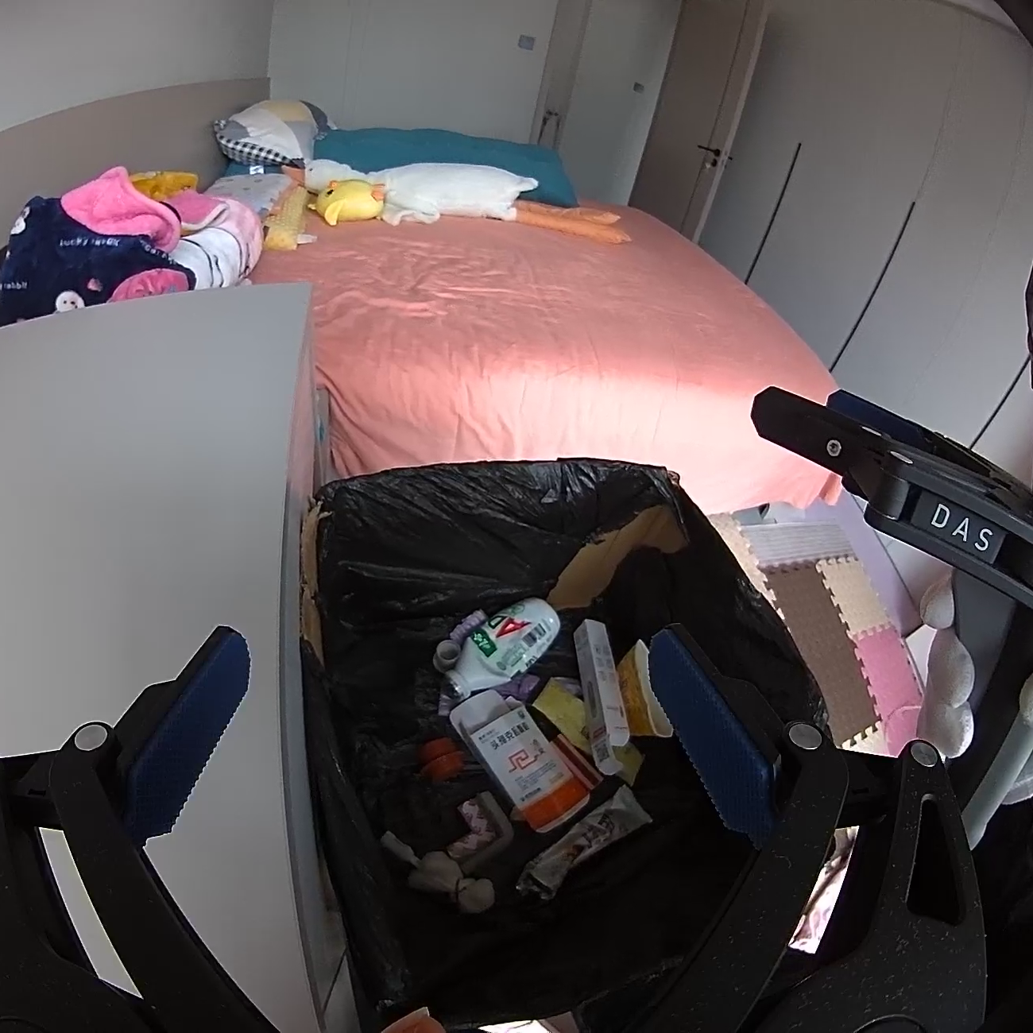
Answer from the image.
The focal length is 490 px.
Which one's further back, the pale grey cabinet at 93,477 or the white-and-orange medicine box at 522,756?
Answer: the white-and-orange medicine box
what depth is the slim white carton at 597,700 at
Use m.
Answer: 0.435 m
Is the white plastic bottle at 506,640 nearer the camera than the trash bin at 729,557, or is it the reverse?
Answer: the trash bin
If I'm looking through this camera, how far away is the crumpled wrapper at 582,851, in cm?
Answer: 36.0 cm
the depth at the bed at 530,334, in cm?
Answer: 94.5 cm
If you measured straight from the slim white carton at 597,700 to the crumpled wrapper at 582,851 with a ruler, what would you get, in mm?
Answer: 152 mm
